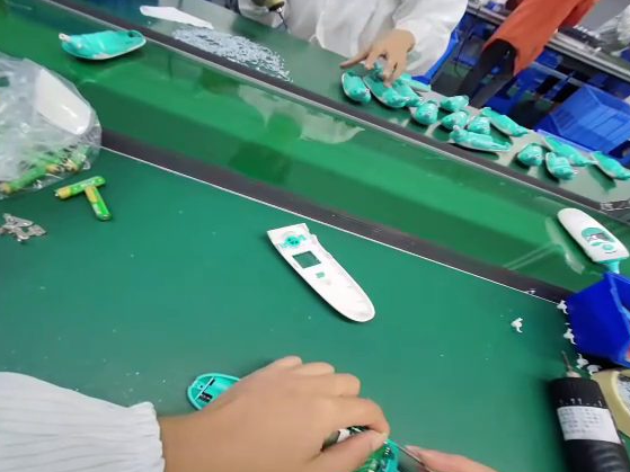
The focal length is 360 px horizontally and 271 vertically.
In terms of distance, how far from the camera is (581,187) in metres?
0.826

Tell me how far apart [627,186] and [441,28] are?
0.616 m

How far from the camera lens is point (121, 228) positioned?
11.19 inches

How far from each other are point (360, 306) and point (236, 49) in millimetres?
653

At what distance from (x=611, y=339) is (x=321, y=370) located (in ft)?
0.942

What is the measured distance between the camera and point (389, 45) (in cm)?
71.0

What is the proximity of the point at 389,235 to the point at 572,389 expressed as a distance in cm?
23.9

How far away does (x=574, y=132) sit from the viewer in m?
2.911

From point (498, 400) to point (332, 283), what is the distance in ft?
0.611

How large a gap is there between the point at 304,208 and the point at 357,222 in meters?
0.059

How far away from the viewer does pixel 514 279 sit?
0.414 m

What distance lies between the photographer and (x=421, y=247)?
0.397 metres

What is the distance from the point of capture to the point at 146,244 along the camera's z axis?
279 millimetres

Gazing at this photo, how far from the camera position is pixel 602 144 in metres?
2.890

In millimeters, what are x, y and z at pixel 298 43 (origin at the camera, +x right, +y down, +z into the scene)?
(-44, -592, 929)

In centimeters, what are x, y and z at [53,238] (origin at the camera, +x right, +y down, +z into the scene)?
(-19.6, 0.3, 25.5)

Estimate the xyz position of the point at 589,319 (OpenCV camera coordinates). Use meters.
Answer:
(0.277, 0.114, 0.367)

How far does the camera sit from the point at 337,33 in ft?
3.084
